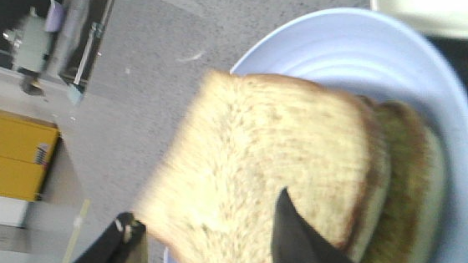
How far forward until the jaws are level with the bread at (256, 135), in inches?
About 3.4 inches.
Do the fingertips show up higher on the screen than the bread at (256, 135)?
No.
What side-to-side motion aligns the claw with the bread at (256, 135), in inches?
1.0 inches right.
